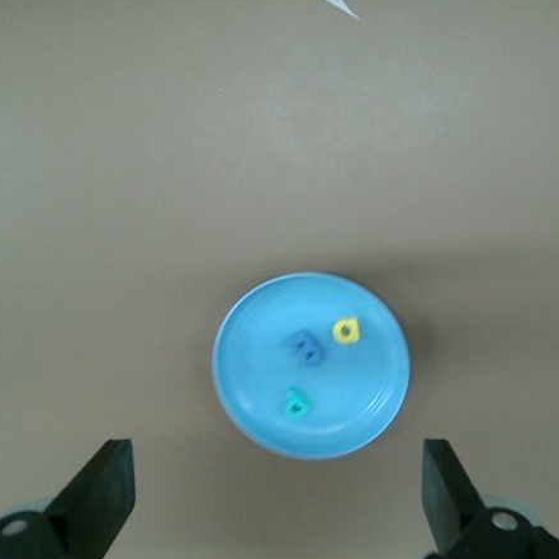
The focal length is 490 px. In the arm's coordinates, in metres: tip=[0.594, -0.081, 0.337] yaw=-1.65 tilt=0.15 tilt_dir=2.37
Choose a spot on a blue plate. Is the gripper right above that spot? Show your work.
Blue plate: pixel (311, 382)
Where the gripper would land: (332, 256)
Gap right in the image ≈ -0.024 m
Gap up in the image ≈ -0.132 m
Image right, in the arm's axes = (cos(yaw), sin(yaw)) = (cos(-1.65), sin(-1.65)) = (-0.079, -0.997)
Image up, in the arm's axes = (-sin(yaw), cos(yaw)) = (0.997, -0.079)
Move = gap right * image right + gap up * image up = -0.024 * (-0.079, -0.997) + (-0.132) * (0.997, -0.079) = (-0.130, 0.034) m
Goal = tip + move = (0.594, -0.081) + (-0.130, 0.034) = (0.464, -0.047) m
Length of the move = sqrt((-0.130)^2 + 0.034^2) = 0.134 m
Lined up (within 0.02 m)? 0.134 >= 0.02, so no
